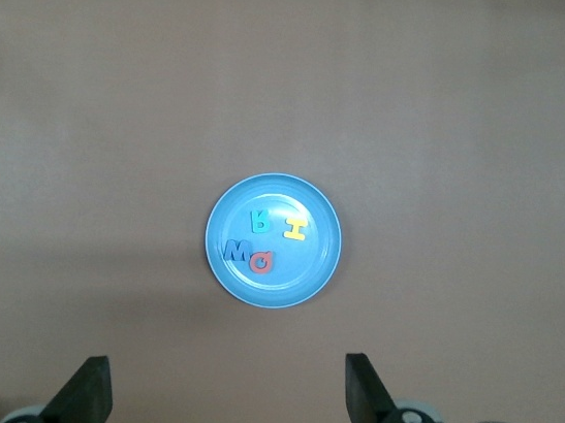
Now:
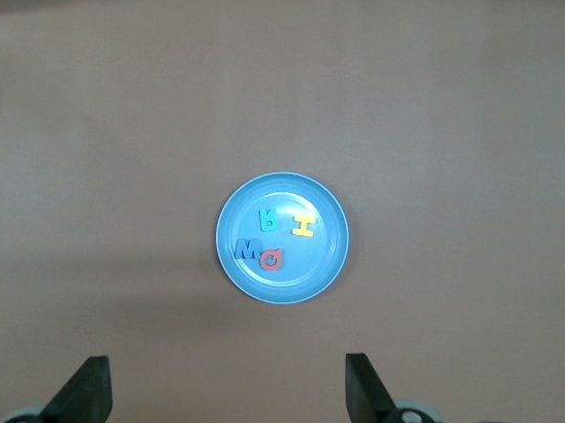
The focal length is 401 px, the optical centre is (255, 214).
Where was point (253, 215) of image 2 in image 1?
[244, 216]
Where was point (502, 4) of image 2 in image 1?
[504, 13]
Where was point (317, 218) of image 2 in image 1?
[310, 221]
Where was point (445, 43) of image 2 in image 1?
[446, 49]
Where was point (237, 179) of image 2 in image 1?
[229, 178]
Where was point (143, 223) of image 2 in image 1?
[130, 220]
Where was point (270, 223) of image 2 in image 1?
[261, 225]
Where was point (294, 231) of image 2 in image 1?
[286, 234]
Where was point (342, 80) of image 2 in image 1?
[340, 82]
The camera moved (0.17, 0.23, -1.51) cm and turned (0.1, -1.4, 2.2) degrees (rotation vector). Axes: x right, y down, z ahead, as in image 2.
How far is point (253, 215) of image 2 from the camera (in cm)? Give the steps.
Match in image 1: (244, 216)
Lens distortion: small
With the camera's turn undone = (244, 216) rotated by (-0.1, 1.4, -2.2) degrees = (254, 217)
Shift in y = 217 − 215 = 2 px, too small to triangulate
Estimated depth ≈ 61.8 cm
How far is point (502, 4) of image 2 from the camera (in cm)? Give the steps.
Match in image 1: (504, 13)
Lens distortion: small
With the camera's turn undone = (504, 13) rotated by (-0.1, 1.4, -2.2) degrees = (509, 1)
Shift in x = 509 − 502 = 7 px, too small to triangulate
Estimated depth ≈ 60.2 cm
